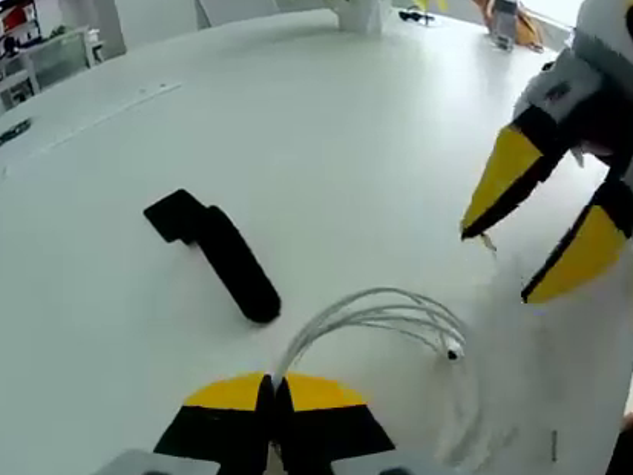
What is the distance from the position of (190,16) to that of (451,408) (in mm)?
3046

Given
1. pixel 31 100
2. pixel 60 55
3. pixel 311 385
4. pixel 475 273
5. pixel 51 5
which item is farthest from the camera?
pixel 51 5

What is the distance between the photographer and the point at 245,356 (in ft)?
0.429

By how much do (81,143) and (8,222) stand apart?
5.62 inches

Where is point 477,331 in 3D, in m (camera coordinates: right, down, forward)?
(0.080, 0.046, 0.141)

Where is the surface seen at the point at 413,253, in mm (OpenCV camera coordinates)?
(54, 9, 176)

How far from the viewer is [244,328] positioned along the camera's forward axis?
141mm

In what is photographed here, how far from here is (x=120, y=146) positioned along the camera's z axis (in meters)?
0.278

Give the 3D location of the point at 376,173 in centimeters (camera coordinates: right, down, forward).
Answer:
(4.4, -4.6, 23.1)

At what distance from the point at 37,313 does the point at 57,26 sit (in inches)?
225.43

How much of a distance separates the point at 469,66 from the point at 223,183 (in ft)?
1.728

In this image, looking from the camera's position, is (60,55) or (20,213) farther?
(60,55)

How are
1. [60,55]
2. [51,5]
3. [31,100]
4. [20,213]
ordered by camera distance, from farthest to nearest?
1. [51,5]
2. [60,55]
3. [31,100]
4. [20,213]

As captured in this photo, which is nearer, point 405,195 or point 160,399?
point 160,399

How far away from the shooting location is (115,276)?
15.9 centimetres

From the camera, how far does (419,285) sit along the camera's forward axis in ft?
0.525

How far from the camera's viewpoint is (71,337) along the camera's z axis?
12.6 cm

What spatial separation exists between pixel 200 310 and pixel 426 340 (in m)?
0.108

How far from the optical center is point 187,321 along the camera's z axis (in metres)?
0.142

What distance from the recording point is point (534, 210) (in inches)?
8.12

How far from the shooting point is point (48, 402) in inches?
3.86

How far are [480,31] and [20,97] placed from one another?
265.2cm

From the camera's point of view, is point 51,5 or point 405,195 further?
point 51,5
